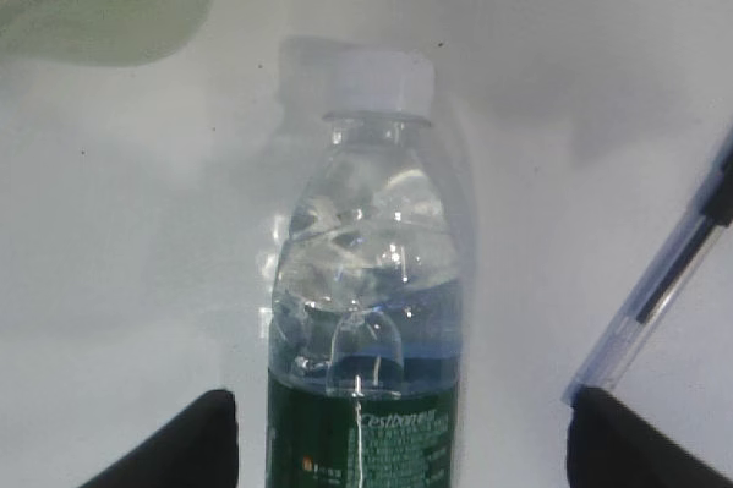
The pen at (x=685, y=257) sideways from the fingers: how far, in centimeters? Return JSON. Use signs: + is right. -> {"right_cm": 10.1}
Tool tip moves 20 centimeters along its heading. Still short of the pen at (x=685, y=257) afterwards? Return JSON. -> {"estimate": false}
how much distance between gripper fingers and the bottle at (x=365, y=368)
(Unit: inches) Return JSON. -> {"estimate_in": 1.7}
